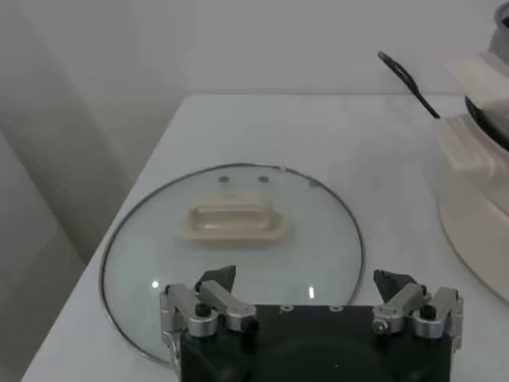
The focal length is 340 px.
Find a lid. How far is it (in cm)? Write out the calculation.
Location: (251, 216)
Endpoints: (102, 293), (349, 212)
Apparent size = √((349 - 102)² + (293 - 212)²) = 260 px
True size ≈ 27.7 cm
Distance from the camera = focal length × true size / apparent size = 340 × 27.7 / 260 = 36.2 cm
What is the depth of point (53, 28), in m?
0.581
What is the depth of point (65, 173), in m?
0.780
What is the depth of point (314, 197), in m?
0.430
